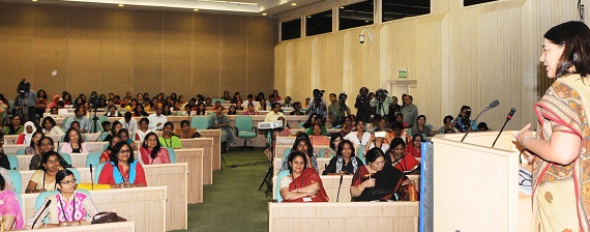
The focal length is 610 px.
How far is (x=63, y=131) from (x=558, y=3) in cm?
889

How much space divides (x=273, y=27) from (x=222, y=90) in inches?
116

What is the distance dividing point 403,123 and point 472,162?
9.67m

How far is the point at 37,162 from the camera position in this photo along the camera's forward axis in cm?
705

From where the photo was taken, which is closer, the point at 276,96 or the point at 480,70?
the point at 480,70

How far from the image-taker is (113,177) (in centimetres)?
620

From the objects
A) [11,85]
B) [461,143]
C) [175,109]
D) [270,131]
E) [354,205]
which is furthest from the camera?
[11,85]

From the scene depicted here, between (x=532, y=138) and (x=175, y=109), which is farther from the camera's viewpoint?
(x=175, y=109)

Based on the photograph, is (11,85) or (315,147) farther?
(11,85)

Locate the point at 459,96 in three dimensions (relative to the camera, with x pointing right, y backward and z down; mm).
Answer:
(3293, -12284, -384)

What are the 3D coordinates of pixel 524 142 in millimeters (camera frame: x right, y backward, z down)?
(813, -2170, 94)

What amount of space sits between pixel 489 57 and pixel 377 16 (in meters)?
4.23

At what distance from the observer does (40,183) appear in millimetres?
5784

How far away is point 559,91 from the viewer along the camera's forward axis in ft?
6.97

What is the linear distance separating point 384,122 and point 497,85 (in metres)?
2.36

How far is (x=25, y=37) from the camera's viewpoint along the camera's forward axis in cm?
1966

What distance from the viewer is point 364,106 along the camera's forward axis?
13.8m

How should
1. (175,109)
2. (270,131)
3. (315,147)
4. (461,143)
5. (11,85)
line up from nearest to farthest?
(461,143)
(315,147)
(270,131)
(175,109)
(11,85)

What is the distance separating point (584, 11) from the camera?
9434 millimetres

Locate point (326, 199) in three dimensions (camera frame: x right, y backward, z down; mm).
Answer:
(287, -5568, 758)

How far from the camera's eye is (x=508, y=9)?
36.0ft

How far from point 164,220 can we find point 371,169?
199cm

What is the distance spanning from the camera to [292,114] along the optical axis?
51.2 feet
